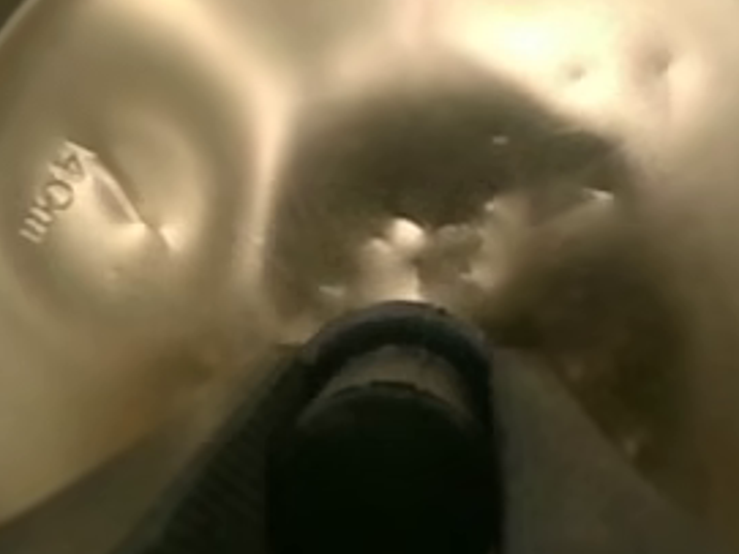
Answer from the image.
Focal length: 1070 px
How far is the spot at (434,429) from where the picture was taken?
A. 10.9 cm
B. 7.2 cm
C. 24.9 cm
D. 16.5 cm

A.

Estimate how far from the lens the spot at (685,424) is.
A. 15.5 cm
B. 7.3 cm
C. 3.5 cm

A.

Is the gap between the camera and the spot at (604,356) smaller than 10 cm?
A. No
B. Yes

A.

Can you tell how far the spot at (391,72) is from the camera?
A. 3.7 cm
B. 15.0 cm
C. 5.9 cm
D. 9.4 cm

B.

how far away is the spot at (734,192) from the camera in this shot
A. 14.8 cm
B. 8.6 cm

A.

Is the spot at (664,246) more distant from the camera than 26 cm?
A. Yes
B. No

B.

